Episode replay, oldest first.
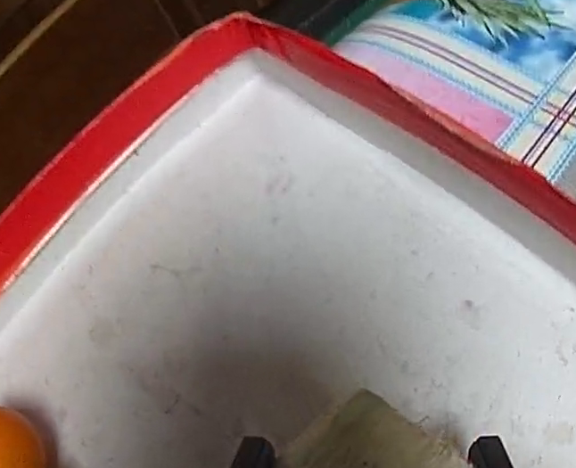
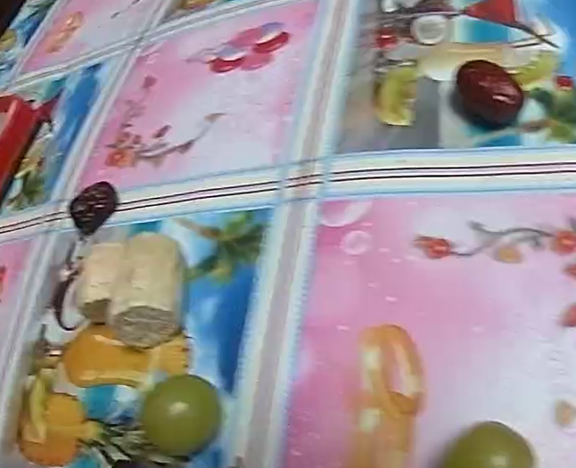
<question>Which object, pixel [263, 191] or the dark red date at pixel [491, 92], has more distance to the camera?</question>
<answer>Pixel [263, 191]</answer>
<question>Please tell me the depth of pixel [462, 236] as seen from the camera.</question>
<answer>~0.179 m</answer>
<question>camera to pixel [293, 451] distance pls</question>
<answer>~0.162 m</answer>
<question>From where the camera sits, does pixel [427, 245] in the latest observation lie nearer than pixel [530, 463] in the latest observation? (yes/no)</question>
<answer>No</answer>
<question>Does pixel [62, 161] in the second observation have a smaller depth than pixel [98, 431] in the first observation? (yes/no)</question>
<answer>No</answer>
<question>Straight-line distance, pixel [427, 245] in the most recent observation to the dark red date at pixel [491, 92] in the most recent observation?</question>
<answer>~0.063 m</answer>
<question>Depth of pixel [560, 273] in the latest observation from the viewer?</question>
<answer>~0.158 m</answer>
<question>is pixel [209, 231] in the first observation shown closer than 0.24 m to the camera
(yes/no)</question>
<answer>Yes</answer>
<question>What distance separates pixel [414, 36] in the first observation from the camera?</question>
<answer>~0.201 m</answer>
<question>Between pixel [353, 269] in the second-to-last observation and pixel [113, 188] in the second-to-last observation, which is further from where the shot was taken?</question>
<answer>Pixel [113, 188] in the second-to-last observation</answer>
